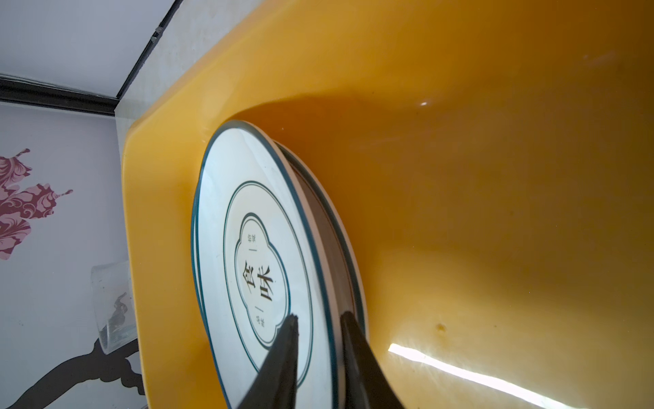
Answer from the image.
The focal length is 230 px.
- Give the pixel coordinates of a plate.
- (254, 247)
